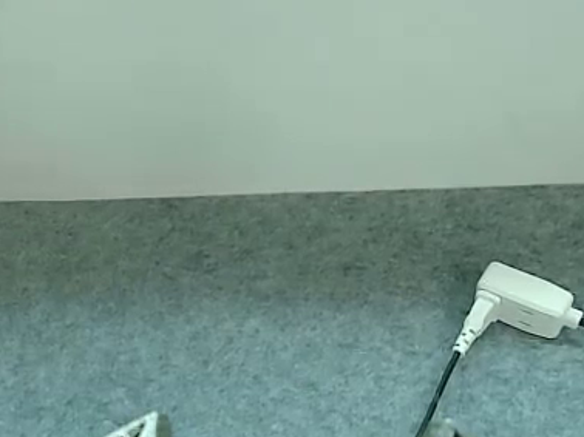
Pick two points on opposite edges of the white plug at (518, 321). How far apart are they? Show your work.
Real size ≈ 4.8 cm
Opposite edges: (473, 305), (557, 336)
Size in the image = √((557 − 473)² + (336 − 305)²) = 90 px
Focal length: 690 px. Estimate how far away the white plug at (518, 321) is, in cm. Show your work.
Depth = focal length × real size / size in the image = 690 × 4.8 / 90 = 36.8 cm
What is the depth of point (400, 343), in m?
0.422
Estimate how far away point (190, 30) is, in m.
0.412
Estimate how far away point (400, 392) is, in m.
0.404
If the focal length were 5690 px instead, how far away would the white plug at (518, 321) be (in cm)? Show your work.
Depth = focal length × real size / size in the image = 5690 × 4.8 / 90 = 303.5 cm
